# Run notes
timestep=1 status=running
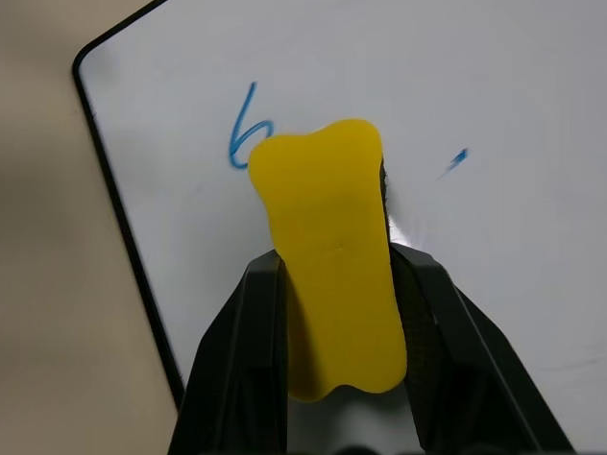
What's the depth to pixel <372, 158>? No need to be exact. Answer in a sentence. The depth is 9 cm.
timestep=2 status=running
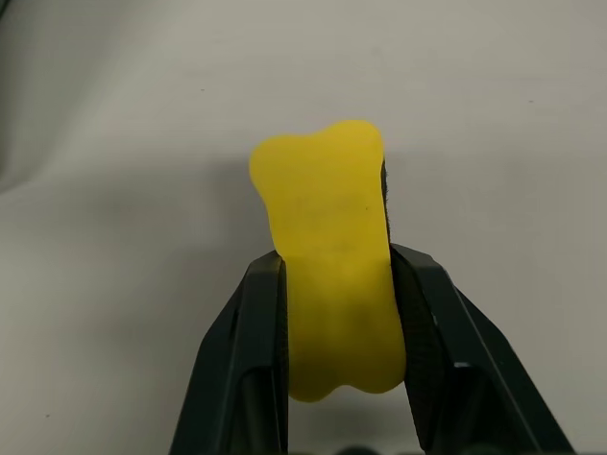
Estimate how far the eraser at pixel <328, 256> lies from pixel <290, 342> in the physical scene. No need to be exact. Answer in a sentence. It comes to 2 cm.
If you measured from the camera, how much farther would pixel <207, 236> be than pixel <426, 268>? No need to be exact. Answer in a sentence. My estimate is 4 cm.
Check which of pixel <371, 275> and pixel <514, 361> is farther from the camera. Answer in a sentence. Pixel <371, 275> is the more distant one.
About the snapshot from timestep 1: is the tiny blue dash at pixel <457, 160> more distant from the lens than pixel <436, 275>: yep
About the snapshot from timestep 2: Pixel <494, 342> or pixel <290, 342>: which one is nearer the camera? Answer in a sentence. That's pixel <494, 342>.
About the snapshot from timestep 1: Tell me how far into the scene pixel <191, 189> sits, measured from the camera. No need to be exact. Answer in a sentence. That's 13 cm.
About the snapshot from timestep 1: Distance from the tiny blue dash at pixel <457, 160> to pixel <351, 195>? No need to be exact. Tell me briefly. About 4 cm apart.
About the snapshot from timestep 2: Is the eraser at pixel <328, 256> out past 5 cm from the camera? yep
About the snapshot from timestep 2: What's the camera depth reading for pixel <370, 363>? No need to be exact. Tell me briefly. 8 cm.
